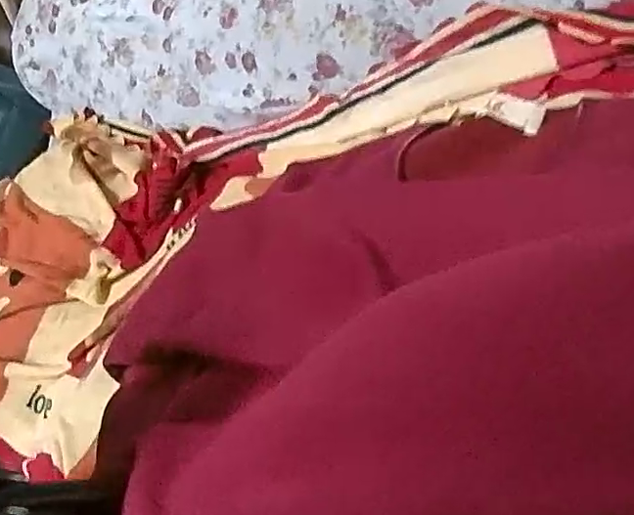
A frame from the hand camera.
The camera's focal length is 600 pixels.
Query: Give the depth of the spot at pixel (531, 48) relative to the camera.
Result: Approx. 0.362 meters.
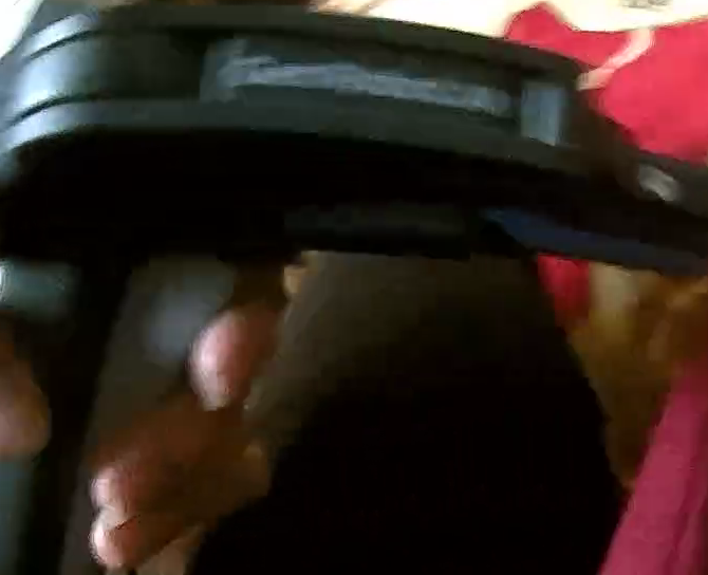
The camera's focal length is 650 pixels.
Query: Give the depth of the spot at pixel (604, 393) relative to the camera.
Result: Approx. 0.192 meters.
